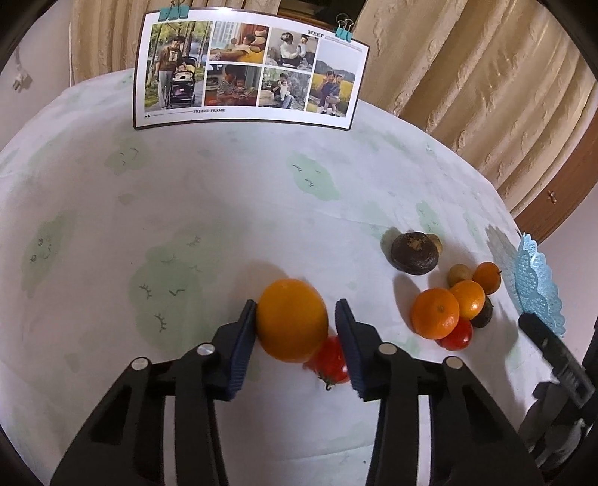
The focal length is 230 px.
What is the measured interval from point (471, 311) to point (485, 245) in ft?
0.663

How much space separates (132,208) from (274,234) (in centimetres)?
11.0

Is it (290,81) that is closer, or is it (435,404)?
(435,404)

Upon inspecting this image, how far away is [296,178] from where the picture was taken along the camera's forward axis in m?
0.205

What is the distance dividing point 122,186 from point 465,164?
676mm

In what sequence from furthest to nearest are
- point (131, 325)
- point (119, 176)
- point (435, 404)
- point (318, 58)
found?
point (318, 58)
point (119, 176)
point (131, 325)
point (435, 404)

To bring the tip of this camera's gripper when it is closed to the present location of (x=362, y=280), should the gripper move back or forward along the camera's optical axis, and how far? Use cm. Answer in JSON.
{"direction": "forward", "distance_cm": 3.3}

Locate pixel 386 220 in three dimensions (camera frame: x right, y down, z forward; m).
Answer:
(0.088, -0.026, 0.213)

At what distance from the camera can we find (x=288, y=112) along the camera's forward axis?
0.839ft

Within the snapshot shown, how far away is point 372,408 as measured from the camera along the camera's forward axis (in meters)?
0.111

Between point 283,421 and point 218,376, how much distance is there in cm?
6.2

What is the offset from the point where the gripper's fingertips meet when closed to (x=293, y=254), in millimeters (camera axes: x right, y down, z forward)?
(-2, -30, 28)

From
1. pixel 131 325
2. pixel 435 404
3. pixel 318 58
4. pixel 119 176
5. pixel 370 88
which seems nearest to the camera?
pixel 435 404

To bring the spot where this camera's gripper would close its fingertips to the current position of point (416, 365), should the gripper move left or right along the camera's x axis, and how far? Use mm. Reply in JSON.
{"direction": "right", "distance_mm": 43}

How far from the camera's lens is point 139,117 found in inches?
7.03

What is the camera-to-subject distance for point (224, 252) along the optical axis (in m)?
0.143

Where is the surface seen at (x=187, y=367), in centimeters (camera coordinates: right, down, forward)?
(-3.8, 4.1, 6.5)

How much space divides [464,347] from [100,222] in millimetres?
296

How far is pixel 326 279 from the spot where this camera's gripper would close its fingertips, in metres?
0.034

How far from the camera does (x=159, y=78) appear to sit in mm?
161

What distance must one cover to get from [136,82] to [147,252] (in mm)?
193

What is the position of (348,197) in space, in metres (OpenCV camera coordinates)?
(0.050, -0.047, 0.214)

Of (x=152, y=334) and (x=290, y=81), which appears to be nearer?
(x=152, y=334)

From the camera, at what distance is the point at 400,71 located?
426mm

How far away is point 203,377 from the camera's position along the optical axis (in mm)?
62

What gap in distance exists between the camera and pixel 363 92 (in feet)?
1.741

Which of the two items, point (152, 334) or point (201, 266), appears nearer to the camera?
point (152, 334)
